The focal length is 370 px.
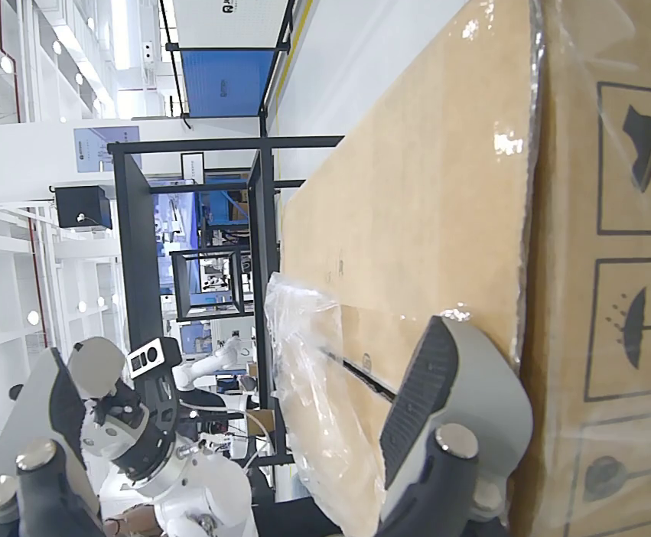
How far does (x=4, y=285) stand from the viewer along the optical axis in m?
3.65

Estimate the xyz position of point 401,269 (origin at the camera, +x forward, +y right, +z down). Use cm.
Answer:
(14.3, 2.7, 0.2)

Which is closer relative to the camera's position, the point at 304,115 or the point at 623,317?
the point at 623,317

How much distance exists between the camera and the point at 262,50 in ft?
11.53

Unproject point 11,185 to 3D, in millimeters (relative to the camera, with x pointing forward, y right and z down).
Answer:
(2939, -2831, -773)

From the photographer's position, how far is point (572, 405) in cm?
9.0

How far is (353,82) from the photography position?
2.27 metres

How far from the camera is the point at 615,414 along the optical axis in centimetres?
9.3

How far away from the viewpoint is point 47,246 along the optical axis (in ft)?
13.57

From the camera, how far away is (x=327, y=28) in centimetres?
262.2

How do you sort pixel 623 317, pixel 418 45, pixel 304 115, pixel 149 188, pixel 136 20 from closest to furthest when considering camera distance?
pixel 623 317 → pixel 149 188 → pixel 418 45 → pixel 304 115 → pixel 136 20

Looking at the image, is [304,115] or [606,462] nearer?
[606,462]

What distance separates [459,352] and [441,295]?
0.102ft

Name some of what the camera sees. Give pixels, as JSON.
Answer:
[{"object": "loose tape", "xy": [304, 362]}]

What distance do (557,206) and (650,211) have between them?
24 millimetres

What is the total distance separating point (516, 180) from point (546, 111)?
0.60 inches

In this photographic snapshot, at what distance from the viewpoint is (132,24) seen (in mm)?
4950

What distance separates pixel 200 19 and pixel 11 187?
2.24m
